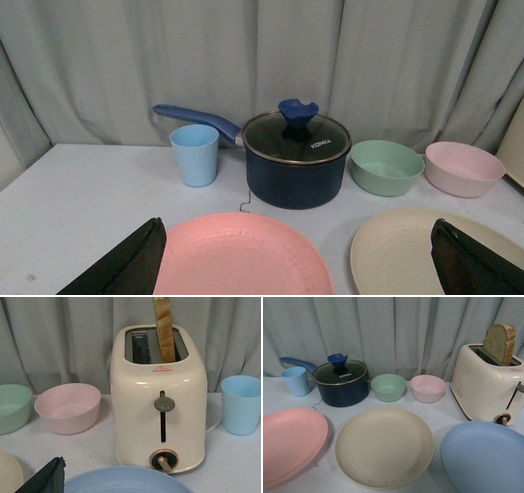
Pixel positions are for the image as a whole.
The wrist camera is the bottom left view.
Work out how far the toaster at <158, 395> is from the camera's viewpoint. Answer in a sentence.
Seen from the camera, the toaster at <158, 395> lies at a depth of 36.0 centimeters.
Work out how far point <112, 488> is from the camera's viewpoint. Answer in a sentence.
Seen from the camera, point <112, 488> lies at a depth of 41.2 centimeters.
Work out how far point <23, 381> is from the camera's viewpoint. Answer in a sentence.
Seen from the camera, point <23, 381> lies at a depth of 62.9 centimeters.
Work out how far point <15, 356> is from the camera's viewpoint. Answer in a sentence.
Seen from the camera, point <15, 356> lies at a depth of 59.5 centimeters.
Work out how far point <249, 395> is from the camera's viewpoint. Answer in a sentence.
Seen from the camera, point <249, 395> lies at a depth of 51.8 centimeters.
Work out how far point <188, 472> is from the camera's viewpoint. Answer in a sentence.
Seen from the camera, point <188, 472> lies at a depth of 43.8 centimeters.
